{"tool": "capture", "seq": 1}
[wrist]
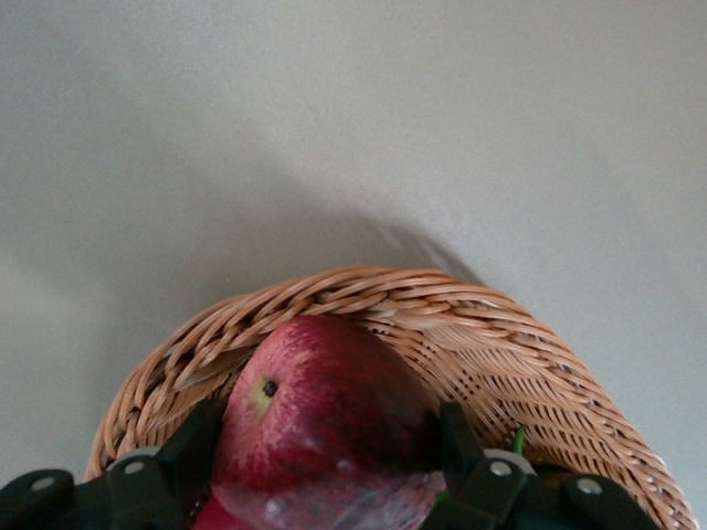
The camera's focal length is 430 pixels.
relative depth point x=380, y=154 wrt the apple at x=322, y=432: 9 centimetres
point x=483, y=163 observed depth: 22 centimetres
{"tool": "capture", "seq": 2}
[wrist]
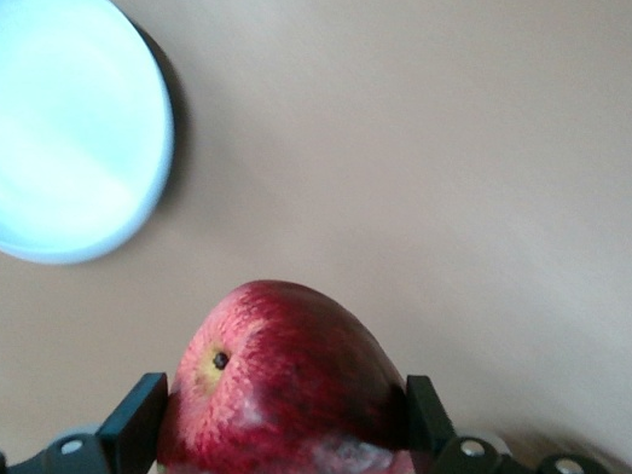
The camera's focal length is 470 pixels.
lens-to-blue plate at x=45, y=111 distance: 35 centimetres
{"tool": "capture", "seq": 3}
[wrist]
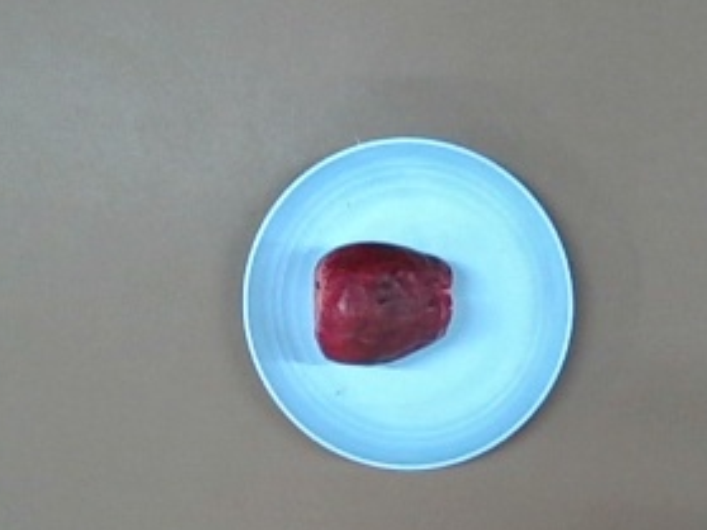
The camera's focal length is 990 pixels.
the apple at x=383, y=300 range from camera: 55 centimetres
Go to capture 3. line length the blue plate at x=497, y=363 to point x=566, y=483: 9 centimetres
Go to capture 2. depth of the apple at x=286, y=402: 12 centimetres
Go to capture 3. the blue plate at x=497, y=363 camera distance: 60 centimetres
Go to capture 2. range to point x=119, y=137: 34 centimetres
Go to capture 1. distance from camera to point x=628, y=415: 28 centimetres
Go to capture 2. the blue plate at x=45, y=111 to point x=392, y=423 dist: 34 centimetres
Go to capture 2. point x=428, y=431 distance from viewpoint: 12 centimetres
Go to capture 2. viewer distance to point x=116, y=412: 13 centimetres
